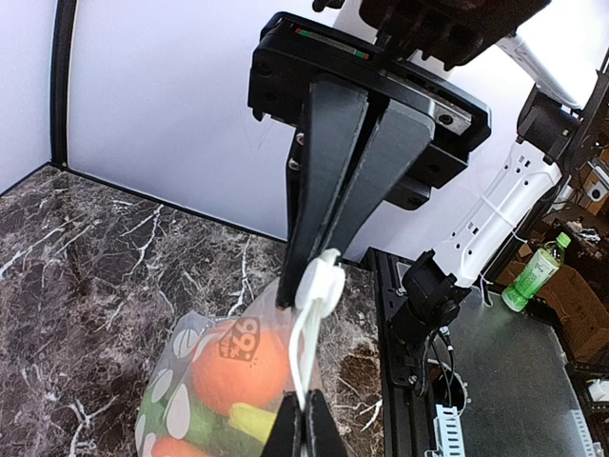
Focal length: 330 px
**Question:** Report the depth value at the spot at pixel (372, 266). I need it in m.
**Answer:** ~0.621 metres

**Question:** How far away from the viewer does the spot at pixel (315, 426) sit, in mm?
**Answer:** ~70 millimetres

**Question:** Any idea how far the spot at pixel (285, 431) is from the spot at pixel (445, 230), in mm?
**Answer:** ~648 millimetres

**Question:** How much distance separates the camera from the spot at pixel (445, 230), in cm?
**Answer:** ~63.3 centimetres

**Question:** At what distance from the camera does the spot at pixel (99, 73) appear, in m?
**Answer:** ~0.505 metres

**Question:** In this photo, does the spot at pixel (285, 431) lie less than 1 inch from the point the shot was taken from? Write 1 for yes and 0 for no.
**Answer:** 0

